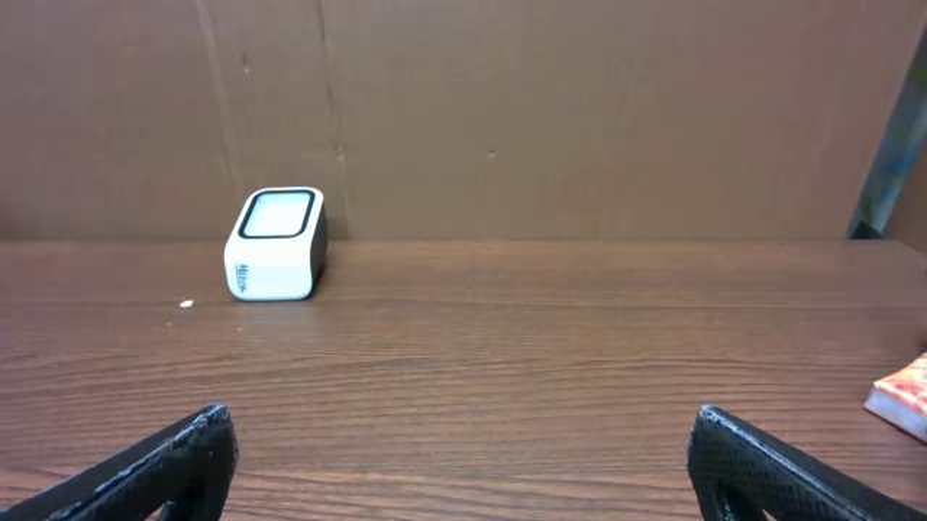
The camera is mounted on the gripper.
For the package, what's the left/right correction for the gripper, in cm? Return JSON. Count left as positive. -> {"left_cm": -31.0}
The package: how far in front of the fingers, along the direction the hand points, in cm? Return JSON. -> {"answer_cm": 19.1}
